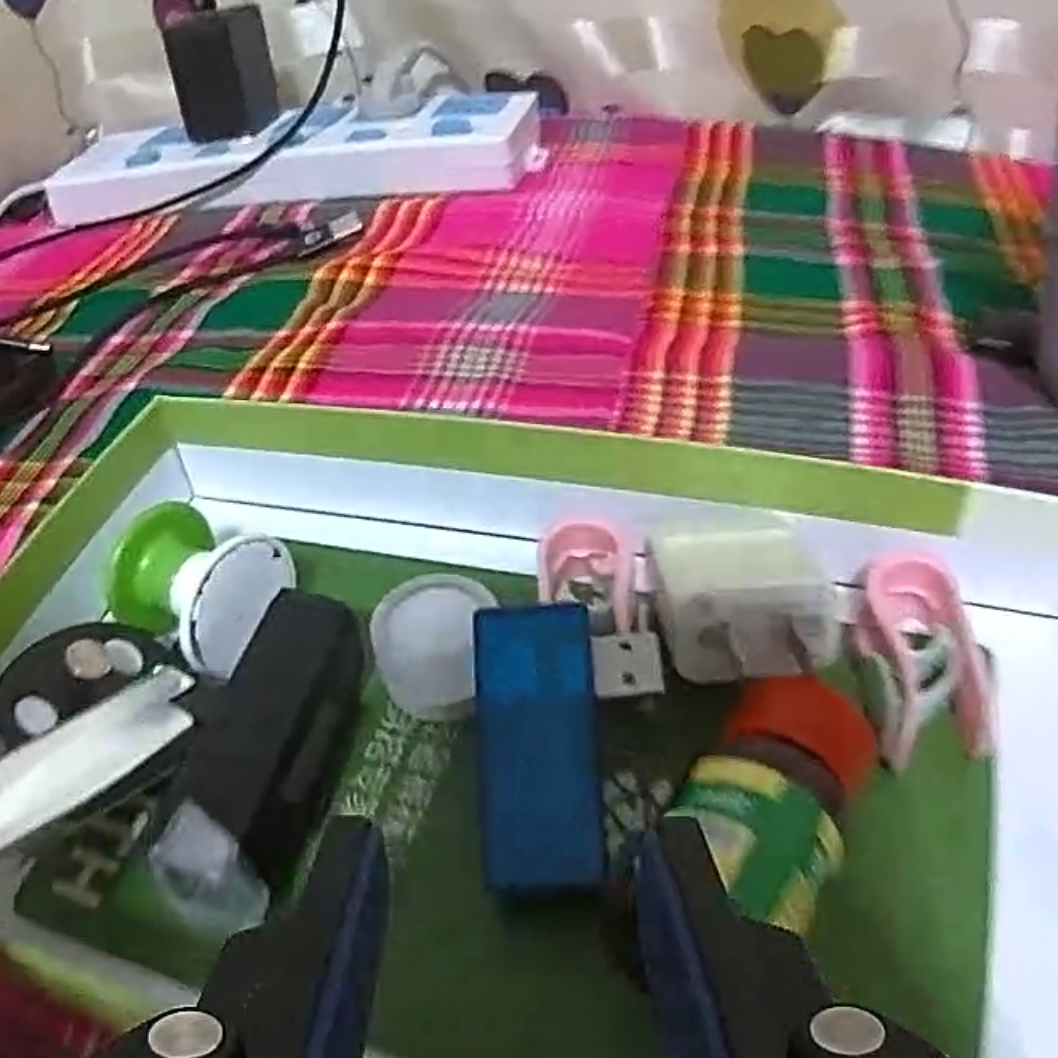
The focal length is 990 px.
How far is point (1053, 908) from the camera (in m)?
0.16
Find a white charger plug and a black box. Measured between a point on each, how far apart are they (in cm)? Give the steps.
White charger plug: pixel (737, 599), depth ≈ 17.9 cm
Black box: pixel (272, 727), depth ≈ 17.2 cm
Difference in the image plane ≈ 8.7 cm
Depth difference = 17.9 - 17.2 = 0.7 cm
Straight-line distance = √(difference in the image plane² + depth difference²) = √(8.7² + 0.7²) = 8.7 cm
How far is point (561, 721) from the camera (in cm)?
17.1
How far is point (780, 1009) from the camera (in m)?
0.08
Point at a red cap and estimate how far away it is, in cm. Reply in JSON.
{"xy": [802, 732], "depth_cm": 15.9}
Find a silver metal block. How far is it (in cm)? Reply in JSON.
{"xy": [48, 775], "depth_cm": 16.5}
